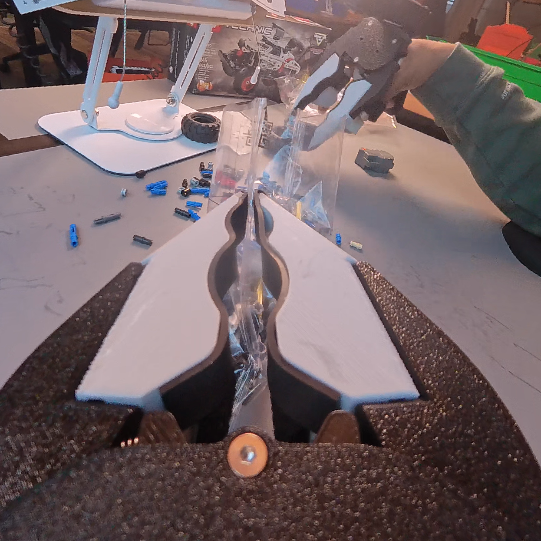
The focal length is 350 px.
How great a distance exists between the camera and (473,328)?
0.314m

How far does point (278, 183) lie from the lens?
0.519 ft

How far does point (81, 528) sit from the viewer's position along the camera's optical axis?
1.87 inches

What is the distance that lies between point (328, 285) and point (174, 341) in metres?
0.040

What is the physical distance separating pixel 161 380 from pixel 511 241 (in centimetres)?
49.0

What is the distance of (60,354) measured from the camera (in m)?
0.072

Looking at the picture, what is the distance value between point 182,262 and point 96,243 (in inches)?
8.50

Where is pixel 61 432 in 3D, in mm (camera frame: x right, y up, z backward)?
(-35, -27, -60)

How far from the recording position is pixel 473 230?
45.4cm

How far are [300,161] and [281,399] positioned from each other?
0.369 ft

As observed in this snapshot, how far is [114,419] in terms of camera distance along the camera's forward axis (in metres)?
0.062

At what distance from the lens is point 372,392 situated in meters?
0.069

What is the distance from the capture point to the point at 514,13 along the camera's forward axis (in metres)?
4.264

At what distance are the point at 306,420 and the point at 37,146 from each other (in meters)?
0.421

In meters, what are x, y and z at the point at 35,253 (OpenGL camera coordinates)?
(-0.177, 0.014, -0.256)

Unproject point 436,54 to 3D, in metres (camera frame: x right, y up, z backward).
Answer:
(0.193, 0.254, -0.392)

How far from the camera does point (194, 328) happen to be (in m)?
0.079
